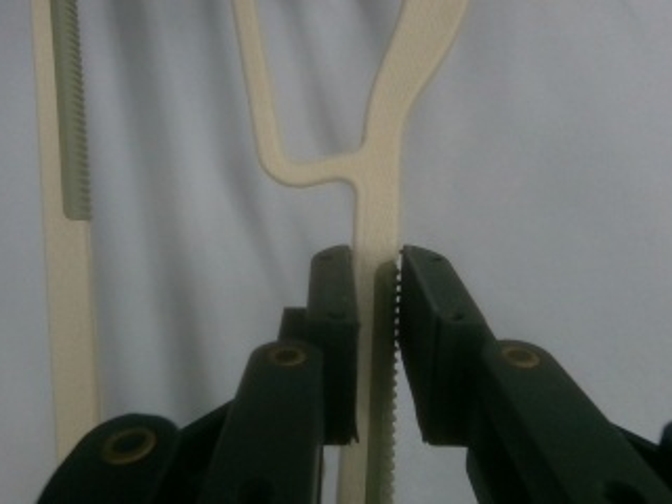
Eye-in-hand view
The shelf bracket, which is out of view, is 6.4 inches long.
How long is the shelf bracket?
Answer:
The shelf bracket is 6.4 inches long.
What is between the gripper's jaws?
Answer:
A cream bar with a ridged strip
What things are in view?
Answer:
Cream hanger-like pieces, a dark gripper, white cloth
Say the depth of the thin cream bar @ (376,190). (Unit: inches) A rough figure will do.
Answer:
Depth: 4 in.
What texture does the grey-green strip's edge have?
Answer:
Small ridges or teeth
